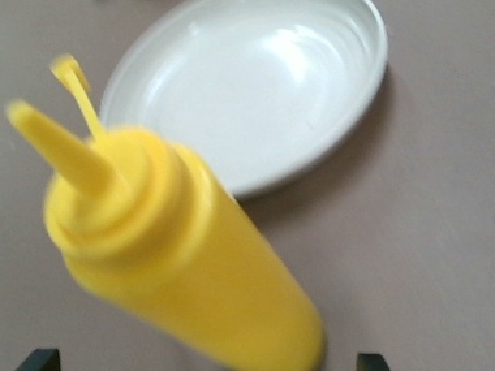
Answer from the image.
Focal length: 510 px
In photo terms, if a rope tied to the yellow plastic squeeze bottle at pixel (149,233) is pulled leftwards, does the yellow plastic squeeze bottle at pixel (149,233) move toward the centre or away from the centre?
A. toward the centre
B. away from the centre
B
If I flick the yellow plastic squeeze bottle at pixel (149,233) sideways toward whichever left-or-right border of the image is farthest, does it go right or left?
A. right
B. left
A
